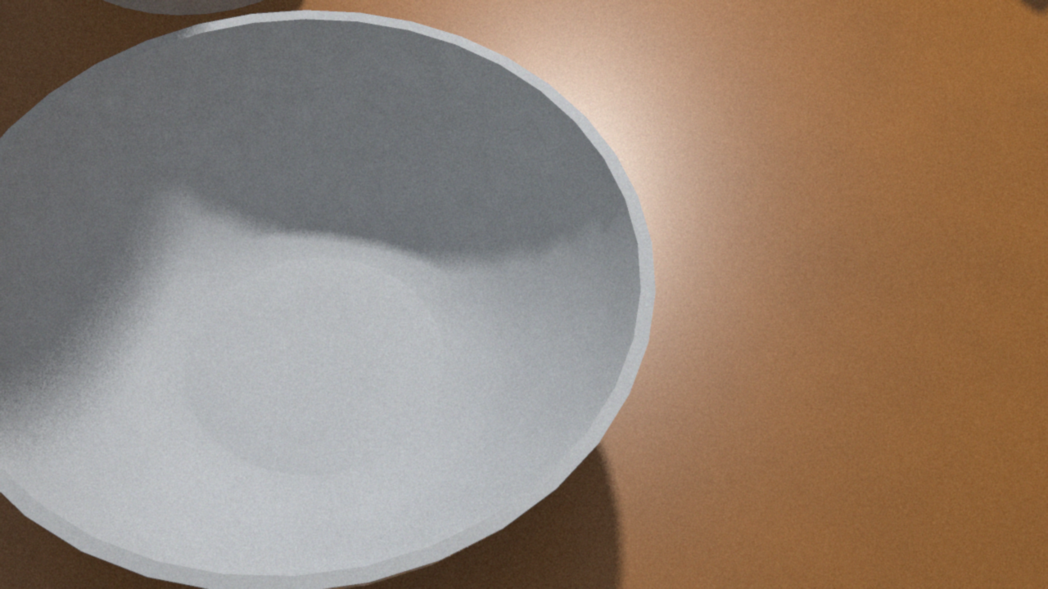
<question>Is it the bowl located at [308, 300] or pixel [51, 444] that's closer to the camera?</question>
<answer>Pixel [51, 444]</answer>
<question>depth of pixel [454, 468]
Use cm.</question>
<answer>26.5 centimeters</answer>
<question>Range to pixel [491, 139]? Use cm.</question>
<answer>29.4 centimeters</answer>
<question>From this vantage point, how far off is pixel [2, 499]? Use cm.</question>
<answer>26.4 centimeters</answer>
